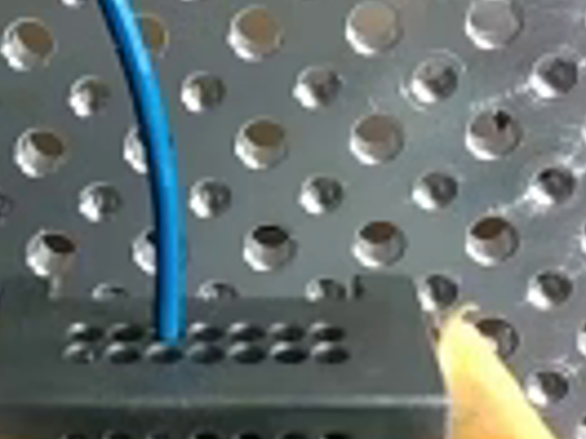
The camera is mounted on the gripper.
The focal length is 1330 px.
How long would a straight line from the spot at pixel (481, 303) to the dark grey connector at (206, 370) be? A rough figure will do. About 14 centimeters
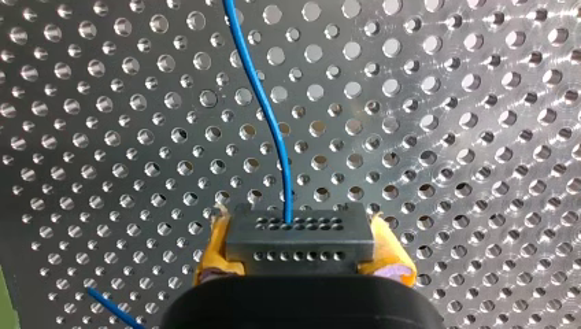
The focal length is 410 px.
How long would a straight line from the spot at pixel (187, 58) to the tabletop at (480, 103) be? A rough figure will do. About 16 centimeters
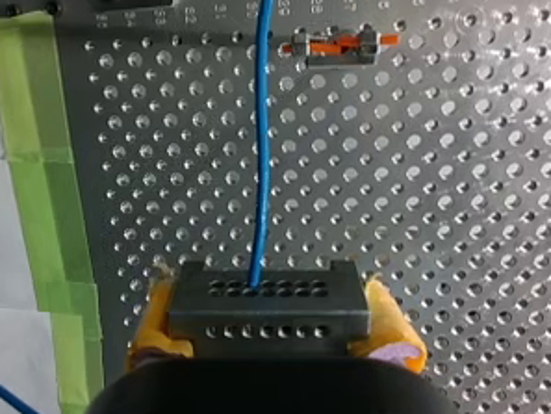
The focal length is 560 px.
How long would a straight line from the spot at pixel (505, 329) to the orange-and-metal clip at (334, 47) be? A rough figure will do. About 27 centimeters
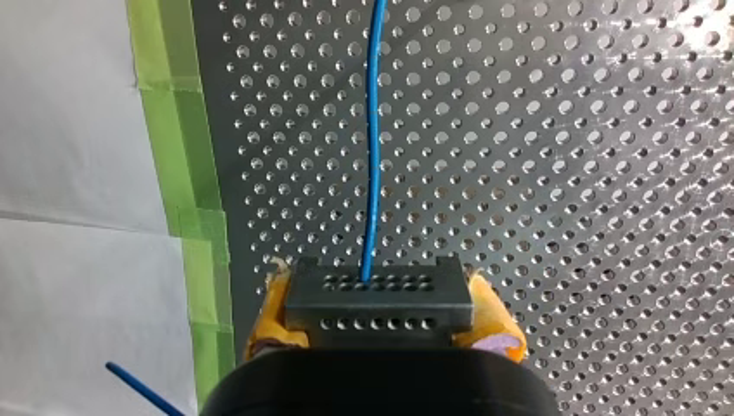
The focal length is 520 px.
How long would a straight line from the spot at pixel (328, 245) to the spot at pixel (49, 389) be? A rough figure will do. About 37 centimeters
